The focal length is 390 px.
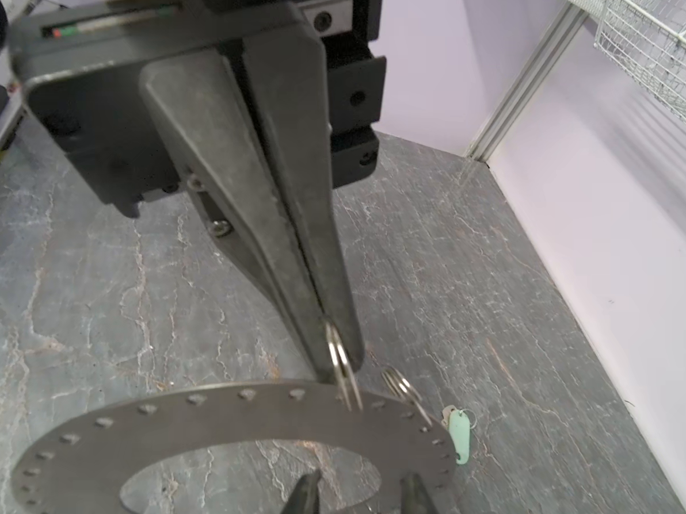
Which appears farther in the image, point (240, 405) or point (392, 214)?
point (392, 214)

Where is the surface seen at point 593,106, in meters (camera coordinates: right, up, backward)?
(0.406, 0.225, -0.627)

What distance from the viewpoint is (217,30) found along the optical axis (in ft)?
0.30

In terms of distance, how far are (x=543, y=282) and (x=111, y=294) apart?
57.4 cm

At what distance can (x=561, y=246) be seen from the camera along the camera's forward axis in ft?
2.06

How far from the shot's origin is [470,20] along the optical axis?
66.4 cm

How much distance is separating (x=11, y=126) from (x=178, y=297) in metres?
0.25

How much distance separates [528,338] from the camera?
1.623 ft

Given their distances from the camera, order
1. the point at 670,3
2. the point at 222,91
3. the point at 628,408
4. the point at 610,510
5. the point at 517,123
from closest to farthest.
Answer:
the point at 222,91 → the point at 610,510 → the point at 628,408 → the point at 670,3 → the point at 517,123

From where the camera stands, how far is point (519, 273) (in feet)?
1.93

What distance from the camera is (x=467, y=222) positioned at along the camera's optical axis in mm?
622

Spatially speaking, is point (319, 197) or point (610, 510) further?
point (610, 510)

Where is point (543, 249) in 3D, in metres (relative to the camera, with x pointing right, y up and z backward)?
(0.346, 0.011, -0.656)

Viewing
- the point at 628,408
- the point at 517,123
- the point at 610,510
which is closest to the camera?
the point at 610,510

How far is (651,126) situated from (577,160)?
10.6 centimetres

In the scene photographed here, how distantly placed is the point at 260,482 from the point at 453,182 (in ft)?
1.84

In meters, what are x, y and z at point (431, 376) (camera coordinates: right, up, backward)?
(0.095, -0.118, -0.399)

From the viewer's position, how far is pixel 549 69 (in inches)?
28.09

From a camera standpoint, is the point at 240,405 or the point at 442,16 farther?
the point at 442,16

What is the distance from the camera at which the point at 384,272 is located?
18.76 inches

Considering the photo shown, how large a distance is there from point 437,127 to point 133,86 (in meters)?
0.76

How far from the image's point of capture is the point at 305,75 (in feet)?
0.31

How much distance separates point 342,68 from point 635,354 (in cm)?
58.0
